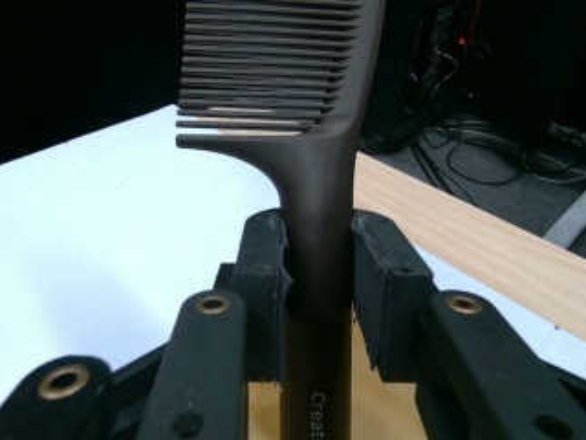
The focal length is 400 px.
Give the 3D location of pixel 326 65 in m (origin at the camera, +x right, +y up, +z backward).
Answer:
(0.008, 0.036, -0.092)

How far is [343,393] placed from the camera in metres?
0.097

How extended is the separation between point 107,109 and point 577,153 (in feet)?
5.588

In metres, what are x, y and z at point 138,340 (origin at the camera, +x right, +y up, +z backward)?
(-0.086, -0.066, -0.218)

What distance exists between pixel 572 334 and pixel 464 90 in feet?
5.767

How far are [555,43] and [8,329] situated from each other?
5.087 feet

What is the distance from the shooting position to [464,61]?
167.6 cm

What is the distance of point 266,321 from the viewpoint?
0.076 meters

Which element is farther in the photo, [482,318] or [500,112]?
[500,112]

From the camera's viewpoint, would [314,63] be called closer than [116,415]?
No

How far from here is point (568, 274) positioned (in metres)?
0.284

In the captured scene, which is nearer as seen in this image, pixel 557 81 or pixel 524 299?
pixel 524 299

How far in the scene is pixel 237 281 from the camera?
0.074m

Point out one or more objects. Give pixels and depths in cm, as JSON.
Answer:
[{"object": "dark comb", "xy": [299, 110], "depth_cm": 9.4}]

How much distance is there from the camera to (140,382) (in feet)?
0.214

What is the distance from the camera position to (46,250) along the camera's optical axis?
269 millimetres

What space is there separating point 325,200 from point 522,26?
1.636 metres

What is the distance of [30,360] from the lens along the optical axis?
0.207 m
